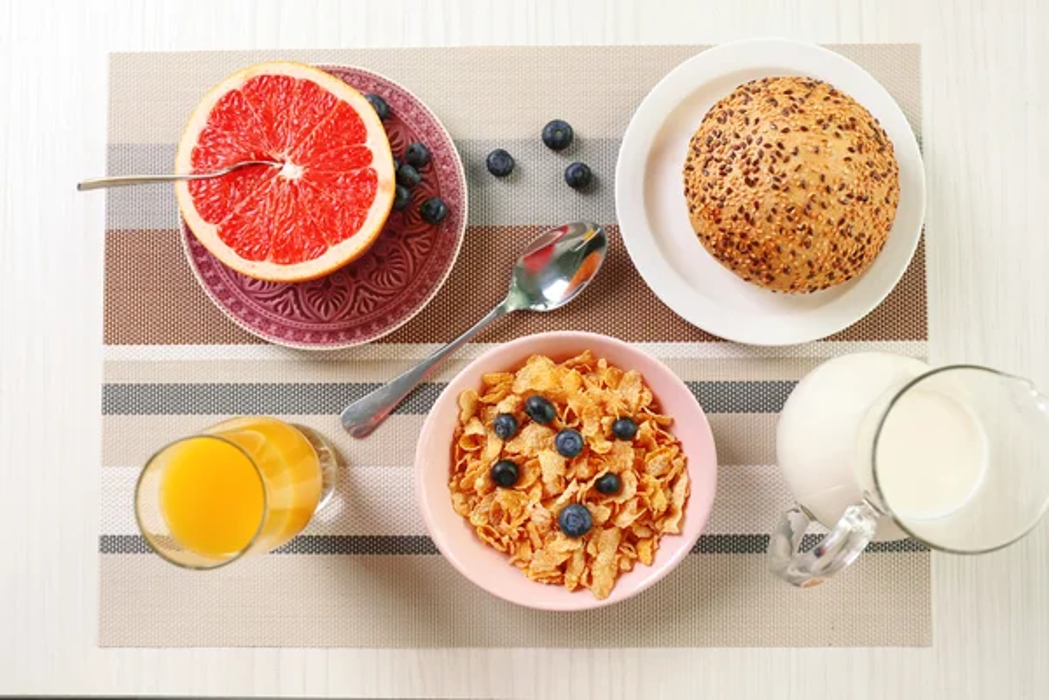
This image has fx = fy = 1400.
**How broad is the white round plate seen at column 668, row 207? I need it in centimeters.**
16.6 cm

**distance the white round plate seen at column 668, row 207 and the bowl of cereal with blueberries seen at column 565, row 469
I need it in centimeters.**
15.7 cm

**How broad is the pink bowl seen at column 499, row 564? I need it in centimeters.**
15.5 cm

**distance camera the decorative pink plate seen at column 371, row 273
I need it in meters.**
0.761 m

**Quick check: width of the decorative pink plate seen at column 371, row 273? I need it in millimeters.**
144 mm

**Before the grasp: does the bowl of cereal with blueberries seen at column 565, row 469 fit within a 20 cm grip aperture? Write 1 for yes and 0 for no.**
1

